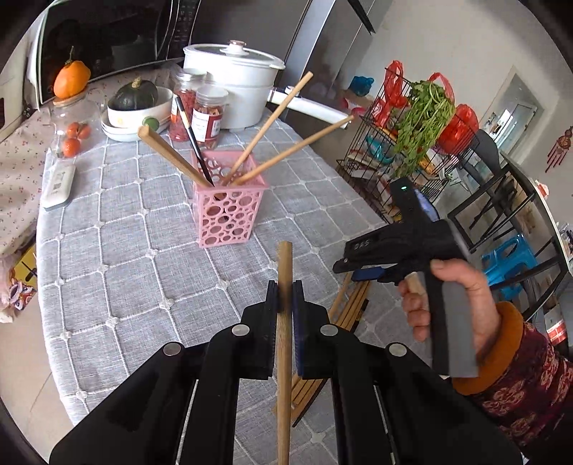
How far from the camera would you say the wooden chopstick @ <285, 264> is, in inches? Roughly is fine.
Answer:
Roughly 5in
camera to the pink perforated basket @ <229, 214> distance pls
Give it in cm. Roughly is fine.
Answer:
Roughly 24cm
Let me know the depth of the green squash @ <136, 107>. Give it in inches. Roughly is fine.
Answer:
Roughly 12in
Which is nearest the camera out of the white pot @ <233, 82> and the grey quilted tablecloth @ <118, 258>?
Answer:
The grey quilted tablecloth
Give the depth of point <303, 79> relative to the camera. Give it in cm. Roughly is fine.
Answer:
Roughly 21cm
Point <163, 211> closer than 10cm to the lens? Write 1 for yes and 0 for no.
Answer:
0
